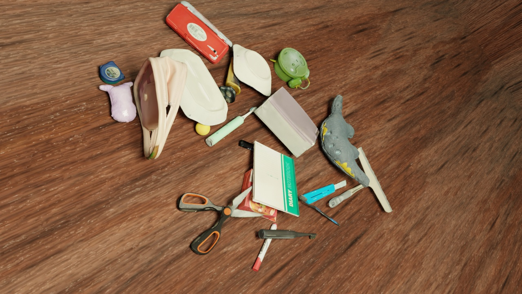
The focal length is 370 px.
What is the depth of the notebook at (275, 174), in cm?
106.9
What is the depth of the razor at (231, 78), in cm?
115.8
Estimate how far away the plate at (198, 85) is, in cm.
105.8
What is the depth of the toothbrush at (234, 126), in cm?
110.8
